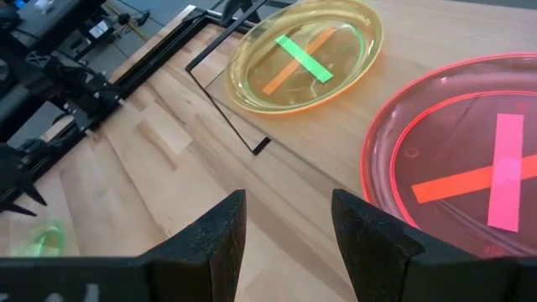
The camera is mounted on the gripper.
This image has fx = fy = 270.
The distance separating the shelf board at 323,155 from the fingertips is 103 millimeters.
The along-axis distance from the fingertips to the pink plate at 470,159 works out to 55 millimeters.
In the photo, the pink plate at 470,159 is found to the right of the gripper.
